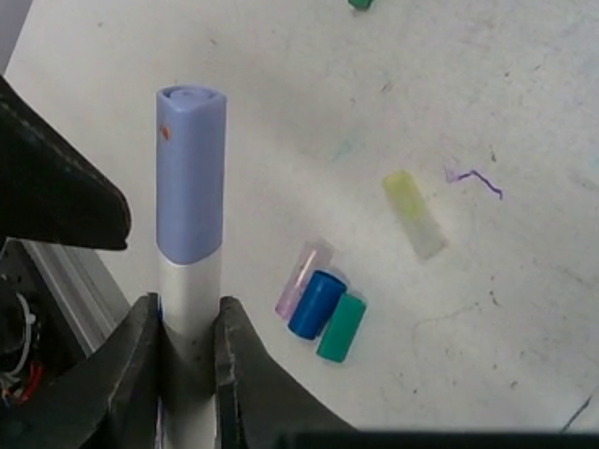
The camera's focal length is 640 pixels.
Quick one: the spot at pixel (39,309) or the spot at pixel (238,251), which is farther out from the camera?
The spot at pixel (39,309).
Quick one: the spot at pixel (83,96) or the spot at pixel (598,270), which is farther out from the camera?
The spot at pixel (83,96).
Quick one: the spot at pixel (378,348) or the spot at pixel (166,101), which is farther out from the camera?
The spot at pixel (378,348).
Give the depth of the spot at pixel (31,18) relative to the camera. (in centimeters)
Approx. 61.2 cm.
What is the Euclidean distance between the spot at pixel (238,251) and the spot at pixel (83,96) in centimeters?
Approx. 24.2 cm.
